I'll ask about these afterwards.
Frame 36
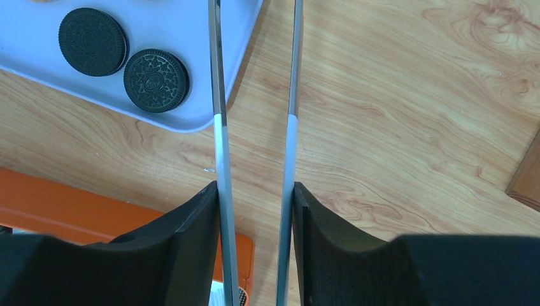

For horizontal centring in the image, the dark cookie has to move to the right.
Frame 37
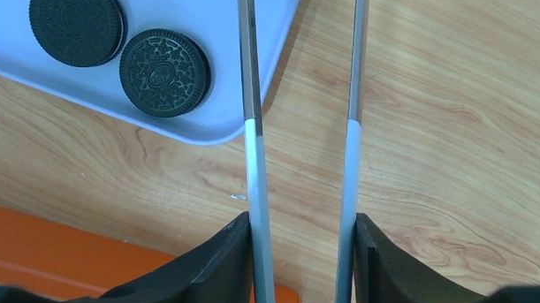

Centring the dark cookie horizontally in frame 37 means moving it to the right.
